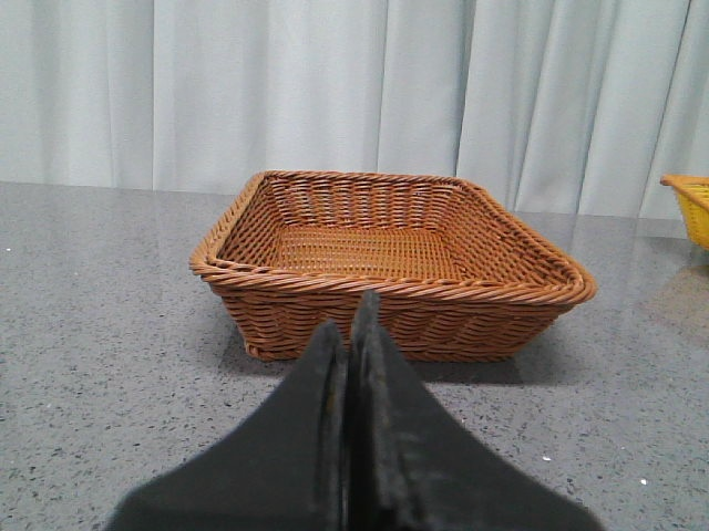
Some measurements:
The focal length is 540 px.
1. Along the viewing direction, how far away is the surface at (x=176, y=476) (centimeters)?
Approx. 6.2cm.
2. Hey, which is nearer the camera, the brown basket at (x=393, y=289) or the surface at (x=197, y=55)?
The brown basket at (x=393, y=289).
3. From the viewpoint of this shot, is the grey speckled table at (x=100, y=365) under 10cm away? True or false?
False.
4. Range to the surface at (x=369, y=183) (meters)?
Approx. 0.614m.
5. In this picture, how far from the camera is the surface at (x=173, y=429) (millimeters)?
Approx. 273mm.
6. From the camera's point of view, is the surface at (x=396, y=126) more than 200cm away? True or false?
False.
